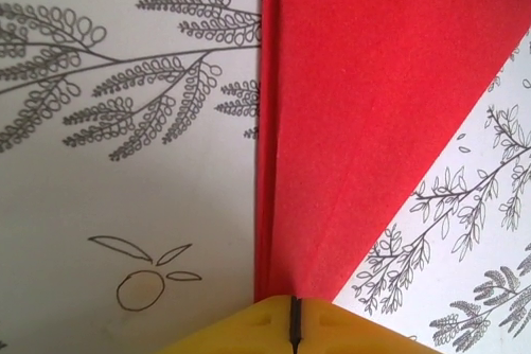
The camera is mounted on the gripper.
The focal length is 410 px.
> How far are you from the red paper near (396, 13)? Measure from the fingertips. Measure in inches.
3 inches
